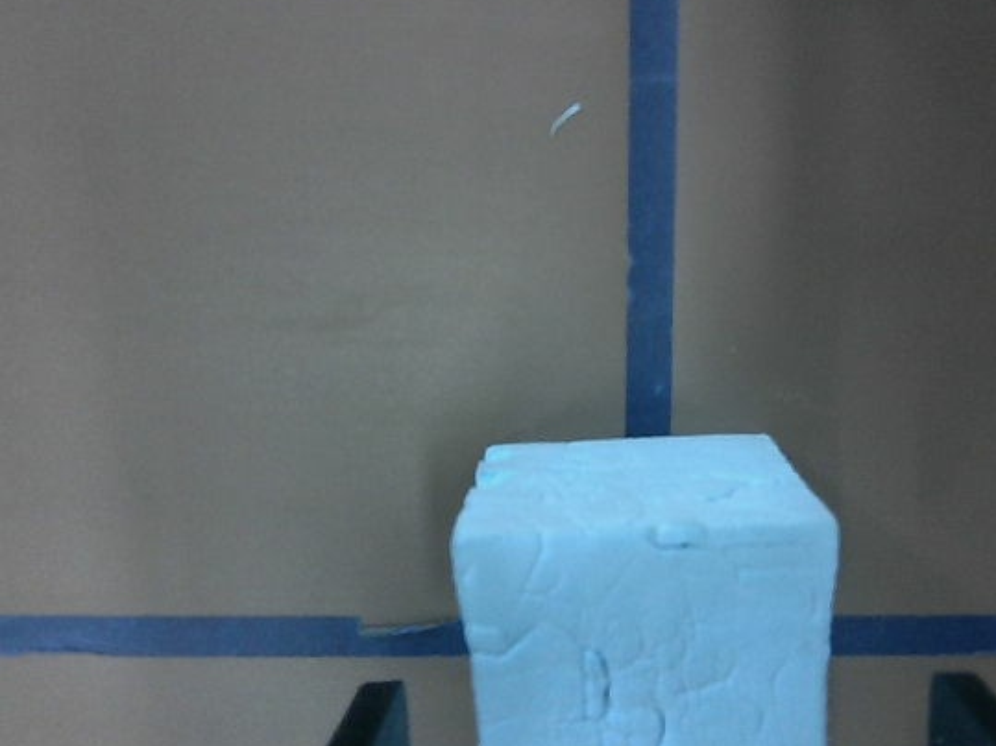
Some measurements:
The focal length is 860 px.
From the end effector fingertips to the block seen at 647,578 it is 1.7 in.
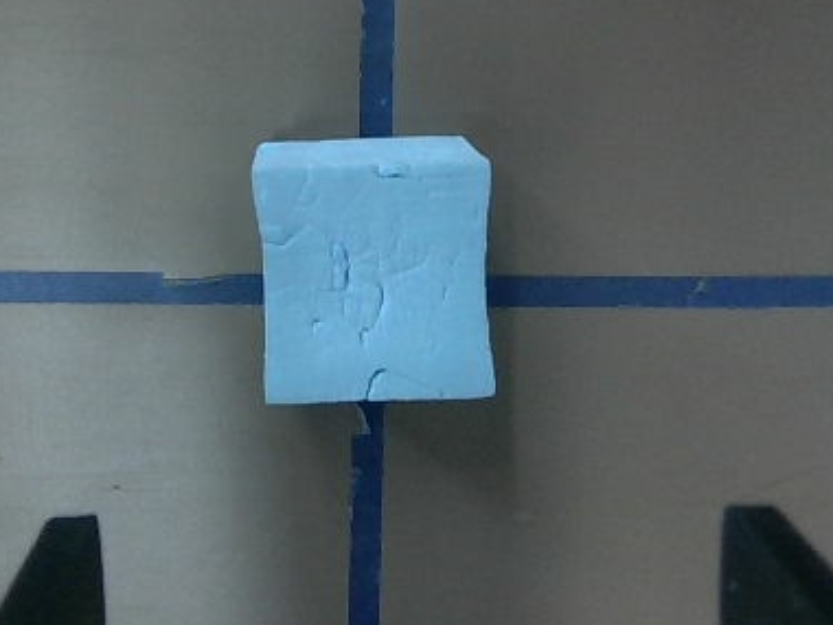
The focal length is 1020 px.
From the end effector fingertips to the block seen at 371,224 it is 3.7 in.
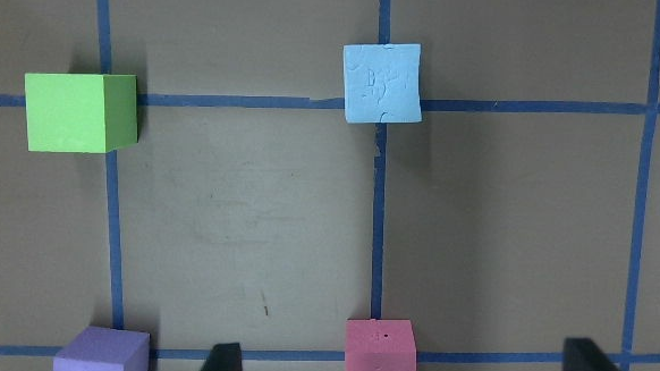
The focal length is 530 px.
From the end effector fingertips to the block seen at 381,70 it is 10.5 in.
